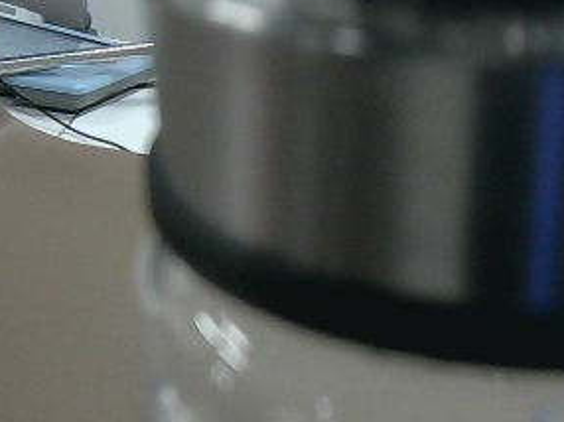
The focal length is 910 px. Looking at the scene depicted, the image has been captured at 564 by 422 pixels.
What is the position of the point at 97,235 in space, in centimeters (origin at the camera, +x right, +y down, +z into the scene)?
(-10.6, 1.4, 53.7)

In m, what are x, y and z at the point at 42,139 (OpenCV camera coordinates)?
(-0.166, -0.050, 0.654)

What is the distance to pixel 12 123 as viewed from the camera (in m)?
0.650

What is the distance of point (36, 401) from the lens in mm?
389

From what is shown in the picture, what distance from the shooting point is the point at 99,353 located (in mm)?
427

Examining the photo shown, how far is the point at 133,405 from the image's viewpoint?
1.299 feet

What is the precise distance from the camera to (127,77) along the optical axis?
107.7cm

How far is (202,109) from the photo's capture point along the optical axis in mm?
372

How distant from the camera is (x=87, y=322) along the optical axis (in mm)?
450

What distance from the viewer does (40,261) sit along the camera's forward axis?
498mm

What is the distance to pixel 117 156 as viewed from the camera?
0.649m

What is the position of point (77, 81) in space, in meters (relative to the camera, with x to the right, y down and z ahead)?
(-0.221, -0.141, 1.023)
